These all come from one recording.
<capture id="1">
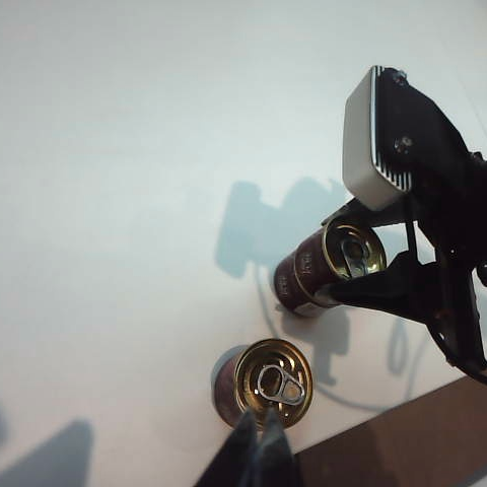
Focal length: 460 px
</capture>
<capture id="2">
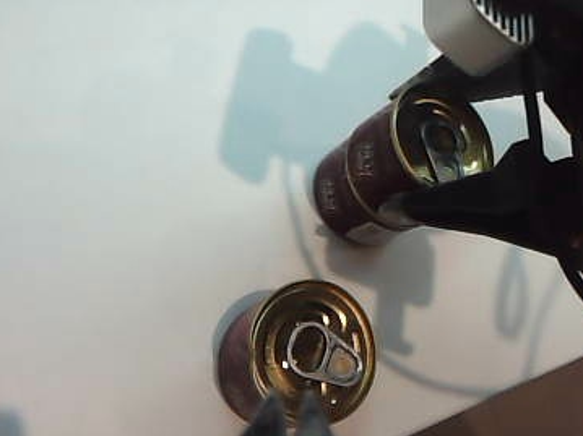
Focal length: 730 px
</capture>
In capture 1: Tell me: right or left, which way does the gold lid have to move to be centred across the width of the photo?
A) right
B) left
B
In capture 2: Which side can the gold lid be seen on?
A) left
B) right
B
